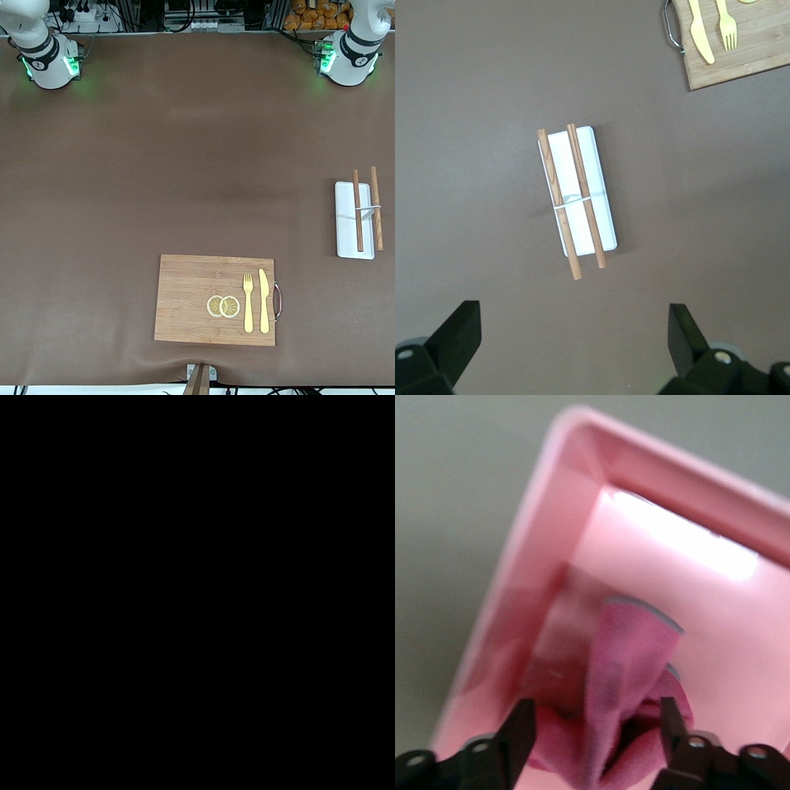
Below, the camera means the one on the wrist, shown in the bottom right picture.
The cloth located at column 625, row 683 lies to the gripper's right.
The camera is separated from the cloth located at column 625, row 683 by seven inches.
